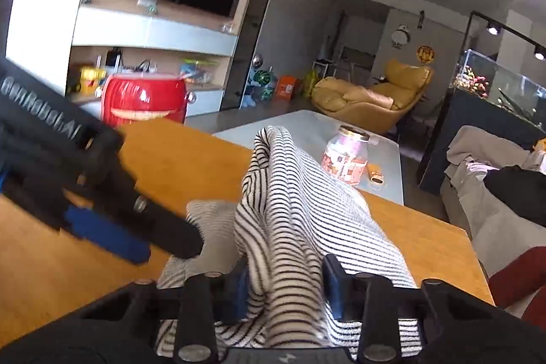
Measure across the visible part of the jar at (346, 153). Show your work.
True span ~ 11.8 cm
Opposite edges: (326, 145), (367, 162)
Apparent span = sqrt((367 - 326)**2 + (162 - 145)**2) = 44 px
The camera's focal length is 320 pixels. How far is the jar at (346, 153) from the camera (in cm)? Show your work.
Distance from the camera = focal length * true span / apparent span = 320 * 11.8 / 44 = 85.8 cm
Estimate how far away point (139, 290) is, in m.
0.08
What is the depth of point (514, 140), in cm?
203.4
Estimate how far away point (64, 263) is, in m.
0.19
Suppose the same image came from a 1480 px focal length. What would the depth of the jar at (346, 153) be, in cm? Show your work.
Distance from the camera = focal length * true span / apparent span = 1480 * 11.8 / 44 = 396.9 cm
